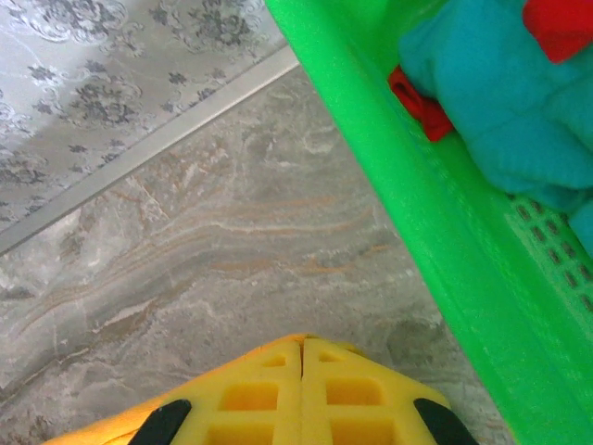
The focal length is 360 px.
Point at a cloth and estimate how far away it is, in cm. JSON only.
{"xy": [424, 110], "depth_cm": 18.9}
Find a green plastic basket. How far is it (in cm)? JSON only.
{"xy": [507, 271], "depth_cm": 17.0}
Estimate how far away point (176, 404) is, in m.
0.064
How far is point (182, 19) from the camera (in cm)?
23.2
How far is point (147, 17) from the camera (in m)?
0.223
